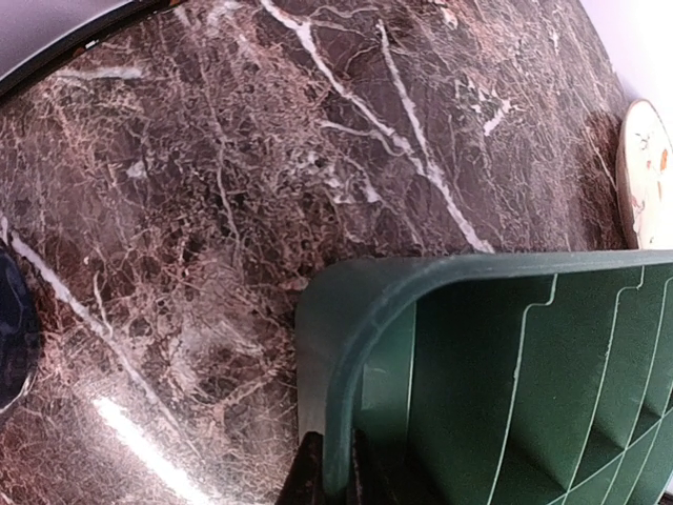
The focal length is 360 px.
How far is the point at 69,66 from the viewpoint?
0.12m

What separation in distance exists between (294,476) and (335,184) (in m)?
0.12

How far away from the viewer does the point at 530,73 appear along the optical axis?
21.3 centimetres

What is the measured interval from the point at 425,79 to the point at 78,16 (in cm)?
20.9

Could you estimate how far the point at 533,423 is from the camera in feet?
0.48

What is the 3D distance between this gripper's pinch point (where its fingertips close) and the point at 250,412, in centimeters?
7.1

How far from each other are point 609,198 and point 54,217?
0.39 metres

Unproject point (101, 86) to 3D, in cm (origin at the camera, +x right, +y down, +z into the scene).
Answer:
(-9.8, -7.2, 12.4)

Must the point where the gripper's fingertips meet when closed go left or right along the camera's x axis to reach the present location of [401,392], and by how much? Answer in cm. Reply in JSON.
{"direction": "right", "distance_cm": 3.4}

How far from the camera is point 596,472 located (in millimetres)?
130

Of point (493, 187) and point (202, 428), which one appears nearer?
point (202, 428)

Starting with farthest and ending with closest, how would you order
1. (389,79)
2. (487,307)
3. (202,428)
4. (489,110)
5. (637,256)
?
1. (489,110)
2. (389,79)
3. (202,428)
4. (487,307)
5. (637,256)

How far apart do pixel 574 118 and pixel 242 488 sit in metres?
0.34

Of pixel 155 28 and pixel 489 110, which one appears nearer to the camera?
pixel 155 28

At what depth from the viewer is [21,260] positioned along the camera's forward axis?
0.375 feet

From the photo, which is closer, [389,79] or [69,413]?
[69,413]

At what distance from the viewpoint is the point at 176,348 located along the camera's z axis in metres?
0.14

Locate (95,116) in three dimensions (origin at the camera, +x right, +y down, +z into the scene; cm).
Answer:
(-9.9, -5.8, 12.4)

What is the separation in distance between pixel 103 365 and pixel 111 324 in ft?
0.06

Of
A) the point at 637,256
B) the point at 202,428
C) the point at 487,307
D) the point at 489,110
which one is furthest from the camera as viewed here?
the point at 489,110

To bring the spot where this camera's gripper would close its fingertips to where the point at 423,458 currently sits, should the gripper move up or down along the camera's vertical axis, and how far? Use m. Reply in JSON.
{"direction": "down", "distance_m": 0.047}

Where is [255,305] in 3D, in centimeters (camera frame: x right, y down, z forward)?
(-3.1, 2.2, 15.0)

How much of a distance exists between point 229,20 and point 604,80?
0.35m

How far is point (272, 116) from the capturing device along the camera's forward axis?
0.15 metres

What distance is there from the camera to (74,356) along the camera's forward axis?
0.12m

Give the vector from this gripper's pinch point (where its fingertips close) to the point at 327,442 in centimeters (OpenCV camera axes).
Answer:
(-0.2, -1.5, -2.5)

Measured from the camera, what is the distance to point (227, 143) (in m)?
0.14
